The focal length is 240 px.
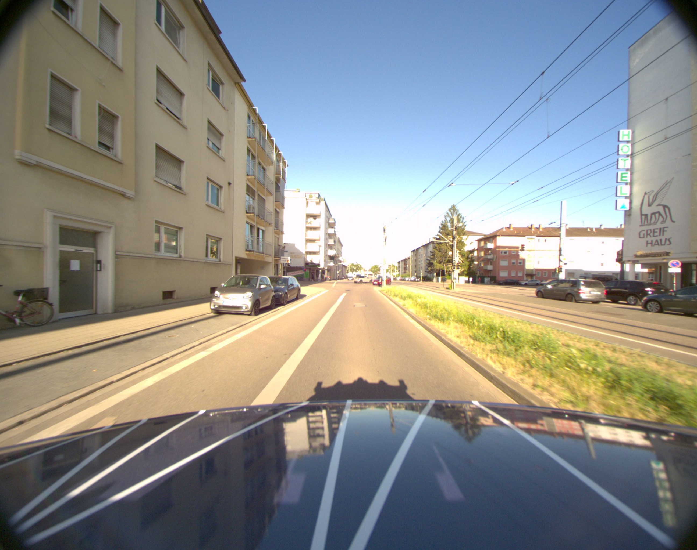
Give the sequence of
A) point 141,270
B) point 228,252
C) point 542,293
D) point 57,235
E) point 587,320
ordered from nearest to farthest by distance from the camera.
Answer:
point 57,235 → point 587,320 → point 141,270 → point 228,252 → point 542,293

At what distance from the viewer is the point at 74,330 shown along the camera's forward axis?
20.9 feet

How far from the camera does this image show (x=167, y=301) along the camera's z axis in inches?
424

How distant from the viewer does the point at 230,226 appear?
51.1 ft

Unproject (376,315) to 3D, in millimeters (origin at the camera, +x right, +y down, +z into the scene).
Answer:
(1003, 1385, 9077)

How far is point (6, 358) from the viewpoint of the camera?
449 centimetres

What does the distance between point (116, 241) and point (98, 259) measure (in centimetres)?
80

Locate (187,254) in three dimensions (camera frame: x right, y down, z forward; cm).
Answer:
(-780, -113, 1177)

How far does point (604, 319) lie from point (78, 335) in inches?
626

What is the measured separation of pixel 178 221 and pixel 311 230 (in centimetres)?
4563

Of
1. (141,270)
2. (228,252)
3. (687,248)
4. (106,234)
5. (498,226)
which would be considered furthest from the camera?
(498,226)

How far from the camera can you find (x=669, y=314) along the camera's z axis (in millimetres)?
9464

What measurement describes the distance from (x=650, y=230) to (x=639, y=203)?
289 centimetres

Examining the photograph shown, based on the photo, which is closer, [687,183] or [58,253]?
[58,253]

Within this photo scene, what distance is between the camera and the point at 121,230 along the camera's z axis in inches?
335

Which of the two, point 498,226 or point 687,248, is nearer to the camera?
point 687,248

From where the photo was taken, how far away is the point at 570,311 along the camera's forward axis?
10.5m

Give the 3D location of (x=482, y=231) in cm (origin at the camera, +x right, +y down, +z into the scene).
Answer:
(4049, -1421, 7479)

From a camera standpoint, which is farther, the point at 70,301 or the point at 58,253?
the point at 70,301

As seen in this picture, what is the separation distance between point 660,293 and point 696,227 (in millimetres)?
15689

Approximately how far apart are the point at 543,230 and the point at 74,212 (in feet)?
252

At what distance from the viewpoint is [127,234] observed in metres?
8.75

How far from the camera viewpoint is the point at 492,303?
518 inches
